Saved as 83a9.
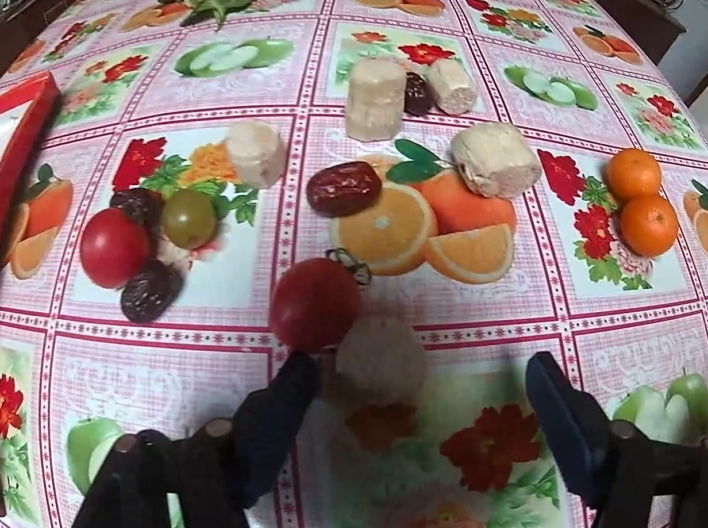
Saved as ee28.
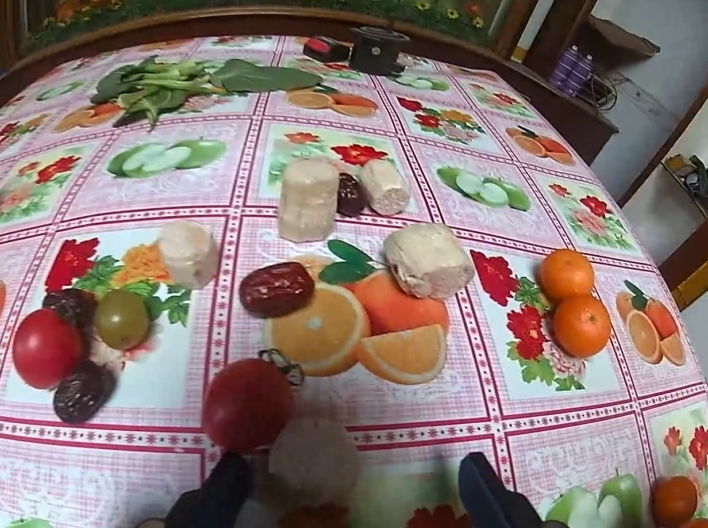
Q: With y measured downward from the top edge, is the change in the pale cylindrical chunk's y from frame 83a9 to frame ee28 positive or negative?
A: positive
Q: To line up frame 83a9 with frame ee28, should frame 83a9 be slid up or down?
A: down
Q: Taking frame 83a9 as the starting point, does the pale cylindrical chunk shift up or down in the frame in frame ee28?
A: down
